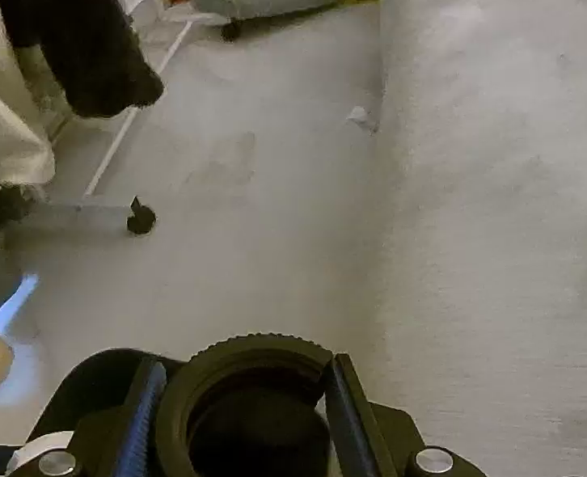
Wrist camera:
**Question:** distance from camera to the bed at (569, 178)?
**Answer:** The range from the camera to the bed at (569, 178) is 20.5 centimeters.

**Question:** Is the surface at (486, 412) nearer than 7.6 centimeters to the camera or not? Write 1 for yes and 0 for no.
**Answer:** 0

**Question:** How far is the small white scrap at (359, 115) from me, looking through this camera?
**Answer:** Seen from the camera, the small white scrap at (359, 115) lies at a depth of 92.8 centimeters.

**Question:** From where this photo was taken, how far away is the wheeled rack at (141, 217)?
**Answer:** Seen from the camera, the wheeled rack at (141, 217) lies at a depth of 78.3 centimeters.

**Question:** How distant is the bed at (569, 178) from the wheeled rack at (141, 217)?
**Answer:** The 3D distance between the wheeled rack at (141, 217) and the bed at (569, 178) comes to 69.0 centimeters.

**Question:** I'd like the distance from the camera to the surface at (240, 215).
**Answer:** The surface at (240, 215) lies at roughly 80.4 centimeters from the camera.

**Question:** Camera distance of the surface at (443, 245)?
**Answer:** In this image, the depth of the surface at (443, 245) is roughly 20.8 centimeters.

